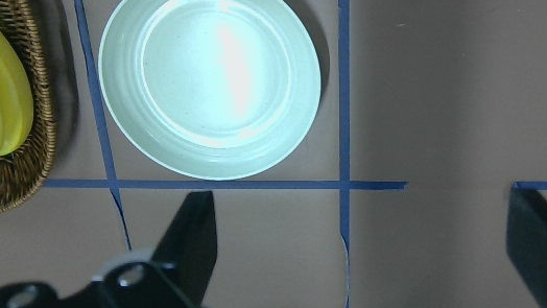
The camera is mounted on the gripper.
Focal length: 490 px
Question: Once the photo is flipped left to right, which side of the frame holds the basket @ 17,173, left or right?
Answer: right

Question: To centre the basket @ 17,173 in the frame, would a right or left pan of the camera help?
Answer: left

